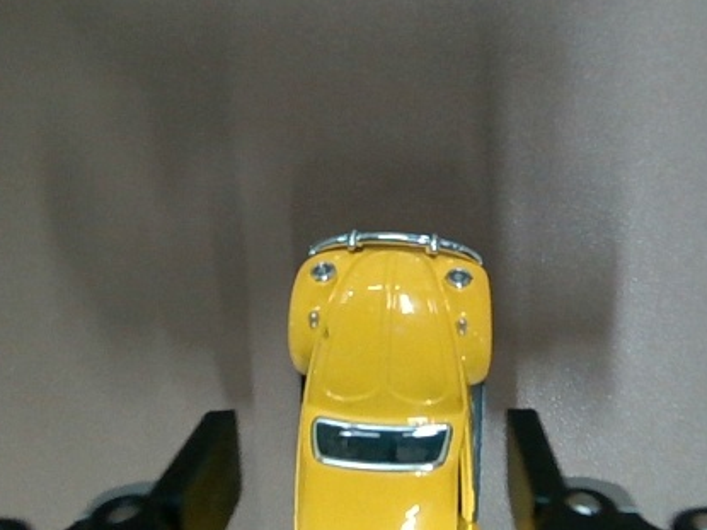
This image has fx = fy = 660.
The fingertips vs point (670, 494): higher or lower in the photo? higher
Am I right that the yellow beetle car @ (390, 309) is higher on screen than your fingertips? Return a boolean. true
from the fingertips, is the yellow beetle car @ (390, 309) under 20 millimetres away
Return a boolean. false
